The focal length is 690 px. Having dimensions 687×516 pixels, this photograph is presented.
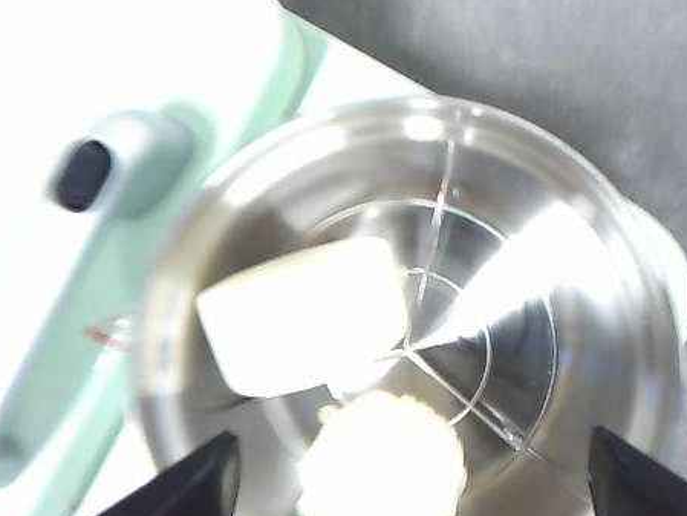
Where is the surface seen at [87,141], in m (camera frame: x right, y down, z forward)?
(-0.075, -0.034, 0.215)

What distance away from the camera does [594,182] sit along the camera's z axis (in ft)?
0.576

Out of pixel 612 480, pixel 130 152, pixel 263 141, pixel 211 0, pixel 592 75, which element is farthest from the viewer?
pixel 592 75

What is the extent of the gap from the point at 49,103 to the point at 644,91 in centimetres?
25.0

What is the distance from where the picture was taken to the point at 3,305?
0.219 meters

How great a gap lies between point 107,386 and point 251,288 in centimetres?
9.3

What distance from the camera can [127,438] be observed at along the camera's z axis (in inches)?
11.27

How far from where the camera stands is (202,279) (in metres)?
0.201

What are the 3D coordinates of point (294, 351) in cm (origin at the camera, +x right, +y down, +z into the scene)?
(-1.4, 2.7, 20.3)

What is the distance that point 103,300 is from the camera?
25.0 cm

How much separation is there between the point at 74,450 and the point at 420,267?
0.144 metres

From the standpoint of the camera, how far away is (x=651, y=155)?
31.5 centimetres

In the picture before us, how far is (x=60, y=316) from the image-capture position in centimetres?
22.3

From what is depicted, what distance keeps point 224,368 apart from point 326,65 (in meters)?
0.118

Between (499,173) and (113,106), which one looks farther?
(113,106)

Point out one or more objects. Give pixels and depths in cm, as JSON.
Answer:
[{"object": "ridged shell-shaped bun", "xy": [378, 478], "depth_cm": 21.4}, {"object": "steamer", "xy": [583, 228], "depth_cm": 18.3}, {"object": "smooth block bun", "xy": [303, 314], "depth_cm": 19.8}]

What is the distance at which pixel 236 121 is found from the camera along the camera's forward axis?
0.792 feet

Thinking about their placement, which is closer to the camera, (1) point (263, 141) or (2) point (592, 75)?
(1) point (263, 141)
